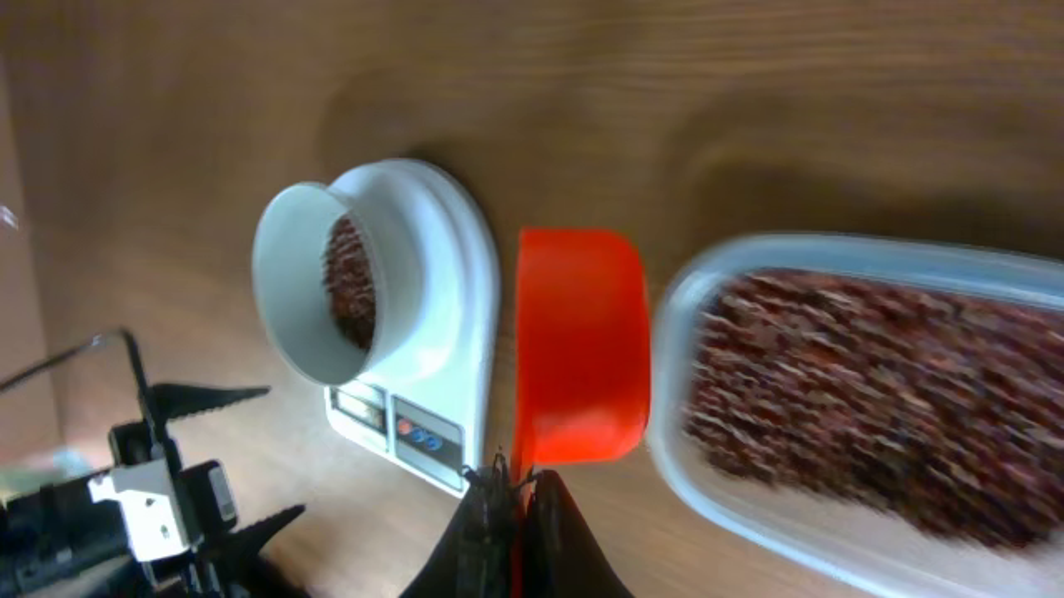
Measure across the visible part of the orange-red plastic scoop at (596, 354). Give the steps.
Real size ≈ 2.4 cm
Edges: (518, 352), (649, 356)
Apparent size = √((649 - 518)² + (356 - 352)²) = 131 px
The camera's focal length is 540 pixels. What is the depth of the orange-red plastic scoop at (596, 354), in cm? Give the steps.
Distance from the camera = focal length · real size / apparent size = 540 · 2.4 / 131 = 9.9 cm
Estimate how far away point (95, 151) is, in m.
0.66
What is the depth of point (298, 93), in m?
0.43
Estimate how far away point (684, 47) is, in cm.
26.6
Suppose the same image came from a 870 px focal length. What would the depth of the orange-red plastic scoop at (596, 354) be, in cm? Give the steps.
Distance from the camera = focal length · real size / apparent size = 870 · 2.4 / 131 = 15.9 cm
